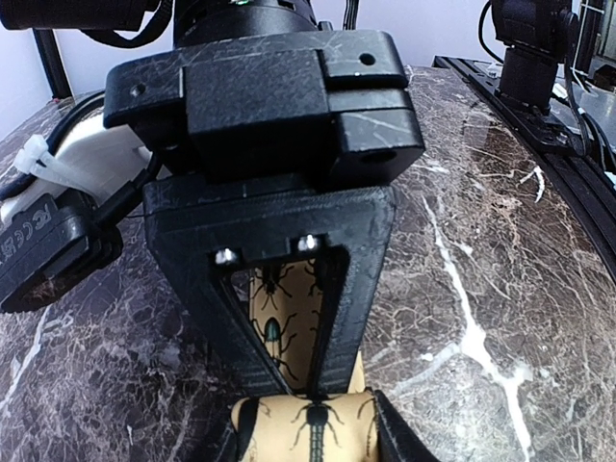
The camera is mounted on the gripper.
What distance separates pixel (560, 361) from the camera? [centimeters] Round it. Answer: About 11 centimeters.
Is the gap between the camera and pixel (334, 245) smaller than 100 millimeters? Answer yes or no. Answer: Yes.
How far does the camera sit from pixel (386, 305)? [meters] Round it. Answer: About 0.14 meters.
